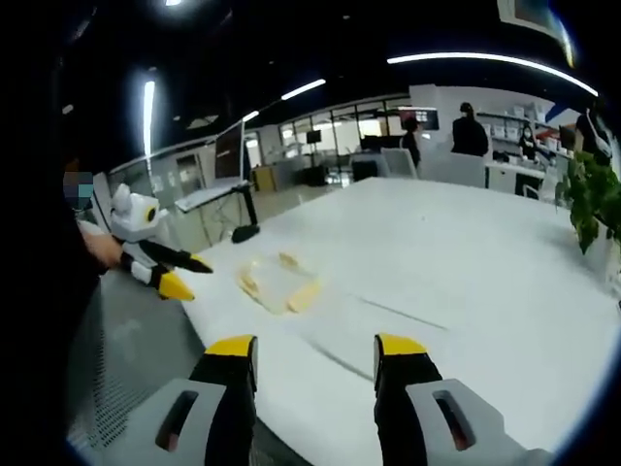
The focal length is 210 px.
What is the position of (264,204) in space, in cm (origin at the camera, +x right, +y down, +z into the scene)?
(-95.2, -65.5, 383.9)

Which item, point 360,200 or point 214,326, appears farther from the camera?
point 360,200

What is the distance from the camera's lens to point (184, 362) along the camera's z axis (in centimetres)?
20.7

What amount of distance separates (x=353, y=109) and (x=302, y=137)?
149.7 centimetres

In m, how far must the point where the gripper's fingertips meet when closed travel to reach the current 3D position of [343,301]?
0.19

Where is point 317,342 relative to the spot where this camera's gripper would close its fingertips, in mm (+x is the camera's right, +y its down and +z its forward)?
(-6, 82, 119)

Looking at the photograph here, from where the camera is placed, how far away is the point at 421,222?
52.4 cm

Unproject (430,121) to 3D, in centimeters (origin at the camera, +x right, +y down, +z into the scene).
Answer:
(176.9, -177.2, 238.2)

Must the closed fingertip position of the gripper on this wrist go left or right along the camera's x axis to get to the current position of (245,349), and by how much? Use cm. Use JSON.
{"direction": "left", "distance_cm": 4.4}

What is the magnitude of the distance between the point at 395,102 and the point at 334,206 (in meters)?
4.59

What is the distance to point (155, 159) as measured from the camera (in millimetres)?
3333

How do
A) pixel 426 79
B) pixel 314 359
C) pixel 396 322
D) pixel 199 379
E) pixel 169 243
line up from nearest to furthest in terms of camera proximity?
pixel 199 379, pixel 314 359, pixel 396 322, pixel 169 243, pixel 426 79

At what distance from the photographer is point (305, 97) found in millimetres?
4283

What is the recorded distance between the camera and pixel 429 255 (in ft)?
1.24

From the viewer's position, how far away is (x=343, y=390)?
17.7 centimetres

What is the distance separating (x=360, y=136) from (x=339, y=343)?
485.0 centimetres

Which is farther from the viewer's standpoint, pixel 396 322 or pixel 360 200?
pixel 360 200

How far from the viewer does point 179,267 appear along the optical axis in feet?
0.95

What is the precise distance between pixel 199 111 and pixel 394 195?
4663 mm

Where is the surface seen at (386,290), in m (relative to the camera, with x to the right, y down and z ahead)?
(0.119, 0.086, 0.313)

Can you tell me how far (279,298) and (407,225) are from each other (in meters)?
0.39

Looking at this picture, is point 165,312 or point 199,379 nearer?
point 199,379

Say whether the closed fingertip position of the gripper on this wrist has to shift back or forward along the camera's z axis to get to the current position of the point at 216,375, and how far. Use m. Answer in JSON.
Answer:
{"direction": "back", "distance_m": 0.066}

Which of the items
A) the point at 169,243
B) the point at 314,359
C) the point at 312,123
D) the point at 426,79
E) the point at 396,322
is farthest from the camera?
the point at 312,123

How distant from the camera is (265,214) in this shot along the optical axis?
10.574 feet

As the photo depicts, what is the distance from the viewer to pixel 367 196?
0.85 m

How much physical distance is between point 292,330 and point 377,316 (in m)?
0.12
